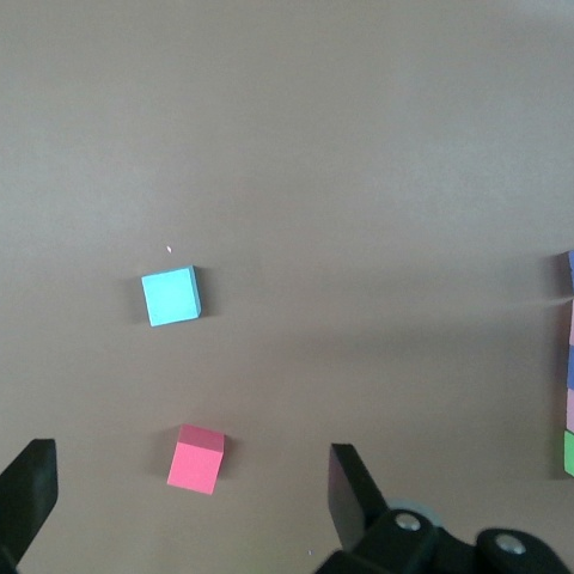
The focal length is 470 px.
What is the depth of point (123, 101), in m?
0.589
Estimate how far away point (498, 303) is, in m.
0.620
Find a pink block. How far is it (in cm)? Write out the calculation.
Position in the image: (199, 453)
Edges: (189, 489), (204, 429)
Size in the image = sqrt((204 - 189)^2 + (489 - 429)^2) = 62 px
Actual size: about 7.8 cm
Depth = focal length * actual size / size in the image = 470 * 7.8 / 62 = 59.1 cm
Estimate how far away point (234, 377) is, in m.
0.635
